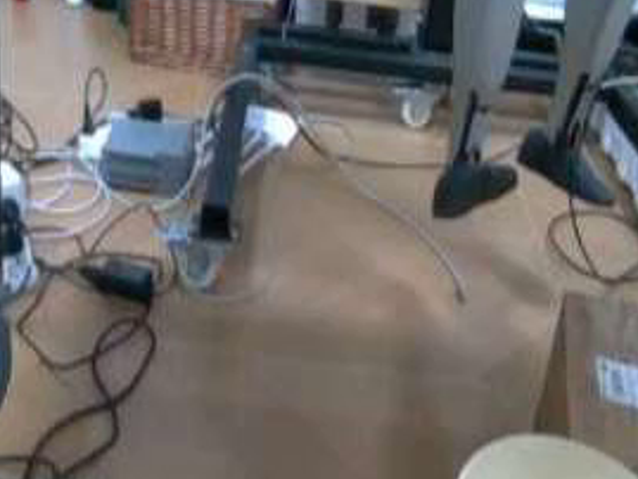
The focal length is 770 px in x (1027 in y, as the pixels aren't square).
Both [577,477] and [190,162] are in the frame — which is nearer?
[577,477]

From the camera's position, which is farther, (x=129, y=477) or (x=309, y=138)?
(x=309, y=138)

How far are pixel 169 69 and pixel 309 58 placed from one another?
1.485 feet

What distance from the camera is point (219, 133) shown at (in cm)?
155.6

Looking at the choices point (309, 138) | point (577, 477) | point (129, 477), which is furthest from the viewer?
point (309, 138)

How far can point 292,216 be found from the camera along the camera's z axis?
167.9cm

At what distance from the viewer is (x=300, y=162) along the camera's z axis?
73.42 inches

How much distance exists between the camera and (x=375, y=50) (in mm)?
2076

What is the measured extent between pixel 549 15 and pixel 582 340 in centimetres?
151.3

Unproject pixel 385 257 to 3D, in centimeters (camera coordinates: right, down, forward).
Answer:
(13.4, 2.9, 160.2)

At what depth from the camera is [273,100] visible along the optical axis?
82.56 inches

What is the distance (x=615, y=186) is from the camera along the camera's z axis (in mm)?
1951

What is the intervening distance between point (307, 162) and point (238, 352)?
63.3 cm

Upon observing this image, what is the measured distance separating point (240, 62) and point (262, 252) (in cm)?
48.7

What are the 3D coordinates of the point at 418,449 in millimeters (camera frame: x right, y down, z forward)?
(153, 244, 1189)

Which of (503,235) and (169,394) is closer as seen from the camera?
(169,394)

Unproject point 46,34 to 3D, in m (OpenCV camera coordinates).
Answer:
(-0.842, -0.474, 2.342)

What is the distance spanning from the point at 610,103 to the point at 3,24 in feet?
5.79

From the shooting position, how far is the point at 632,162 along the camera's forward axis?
1.92 m

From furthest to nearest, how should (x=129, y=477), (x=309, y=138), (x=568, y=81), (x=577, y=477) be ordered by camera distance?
(x=309, y=138) > (x=568, y=81) > (x=129, y=477) > (x=577, y=477)

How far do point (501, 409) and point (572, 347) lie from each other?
25.9 cm

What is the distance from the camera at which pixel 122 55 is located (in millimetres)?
2278

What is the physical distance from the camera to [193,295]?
55.76 inches
